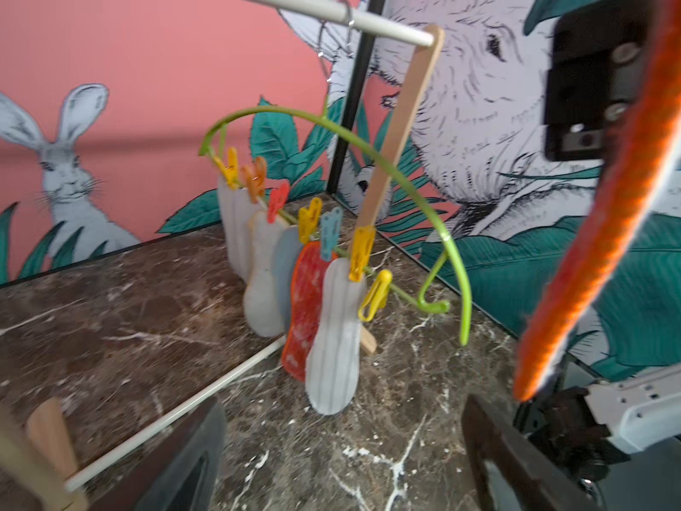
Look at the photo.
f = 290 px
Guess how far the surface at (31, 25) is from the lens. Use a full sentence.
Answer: The z-distance from the camera to the surface at (31, 25) is 36.2 cm.
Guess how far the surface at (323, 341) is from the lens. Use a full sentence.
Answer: From where the picture was taken, the surface at (323, 341) is about 34.8 cm away.
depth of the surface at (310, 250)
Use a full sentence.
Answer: The range from the camera to the surface at (310, 250) is 34.0 cm.
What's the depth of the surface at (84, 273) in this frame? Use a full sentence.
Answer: The surface at (84, 273) is at a depth of 51.5 cm.
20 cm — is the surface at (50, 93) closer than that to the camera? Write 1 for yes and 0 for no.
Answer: 0
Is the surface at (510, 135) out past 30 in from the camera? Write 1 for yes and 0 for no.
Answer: 0
